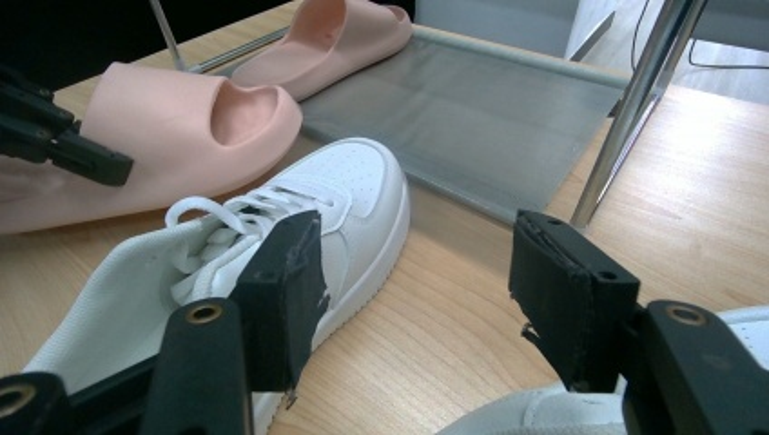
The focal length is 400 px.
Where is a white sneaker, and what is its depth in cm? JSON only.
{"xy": [175, 267], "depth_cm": 18.2}
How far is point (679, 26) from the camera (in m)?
0.166
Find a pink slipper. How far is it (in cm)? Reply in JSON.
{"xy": [204, 131], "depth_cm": 27.7}
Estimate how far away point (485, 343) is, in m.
0.231
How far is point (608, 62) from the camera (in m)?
1.822
